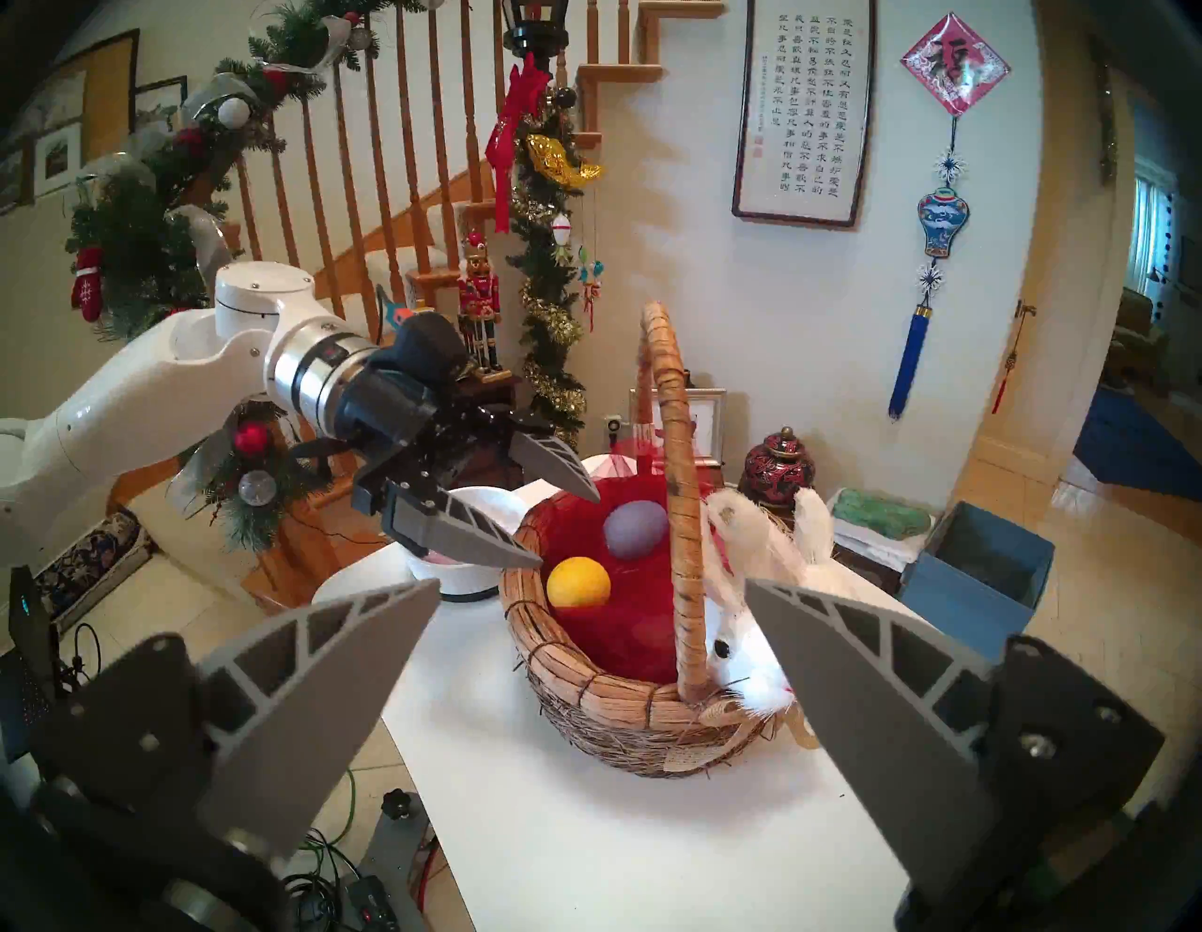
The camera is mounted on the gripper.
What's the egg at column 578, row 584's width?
About 4.1 centimetres.
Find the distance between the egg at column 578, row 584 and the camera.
About 28.7 centimetres.
